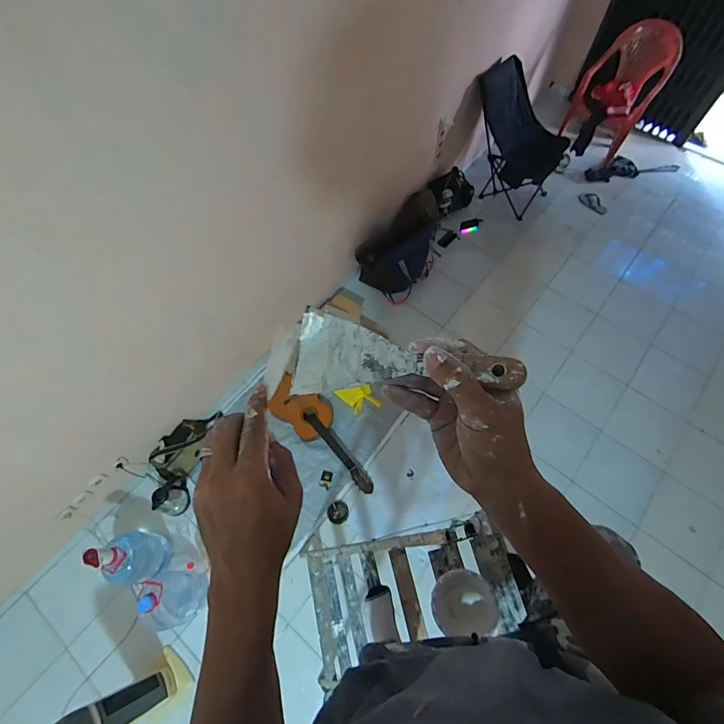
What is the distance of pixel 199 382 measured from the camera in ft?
8.020

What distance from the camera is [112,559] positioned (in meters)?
1.846

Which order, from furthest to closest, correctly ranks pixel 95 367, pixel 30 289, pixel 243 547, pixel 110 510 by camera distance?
pixel 110 510, pixel 95 367, pixel 30 289, pixel 243 547

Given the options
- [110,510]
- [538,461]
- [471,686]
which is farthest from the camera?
[538,461]

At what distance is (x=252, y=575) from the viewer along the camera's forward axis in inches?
12.24

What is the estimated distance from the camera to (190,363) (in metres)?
2.391

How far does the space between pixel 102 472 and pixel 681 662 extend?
2.482 m

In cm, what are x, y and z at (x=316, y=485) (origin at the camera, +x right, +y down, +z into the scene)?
(-27.1, 74.5, 241.1)

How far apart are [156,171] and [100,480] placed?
5.303 feet

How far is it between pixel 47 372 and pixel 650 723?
92.10 inches

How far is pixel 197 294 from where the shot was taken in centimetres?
231.2

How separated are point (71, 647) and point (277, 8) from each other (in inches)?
122.74

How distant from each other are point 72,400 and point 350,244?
1.859 meters

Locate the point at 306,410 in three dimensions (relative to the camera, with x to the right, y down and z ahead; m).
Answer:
(-0.356, 0.312, 2.566)

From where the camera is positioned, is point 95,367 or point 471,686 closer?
point 471,686

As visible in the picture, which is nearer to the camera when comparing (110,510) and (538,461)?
(110,510)

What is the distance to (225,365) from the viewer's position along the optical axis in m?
2.541

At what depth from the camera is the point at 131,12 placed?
60.52 inches

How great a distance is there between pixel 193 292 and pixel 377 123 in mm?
1405

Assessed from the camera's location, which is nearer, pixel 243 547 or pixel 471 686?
pixel 243 547

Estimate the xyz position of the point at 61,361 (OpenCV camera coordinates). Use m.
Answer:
(-1.444, -0.004, 1.929)

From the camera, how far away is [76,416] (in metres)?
2.025

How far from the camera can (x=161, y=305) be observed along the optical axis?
2200 mm
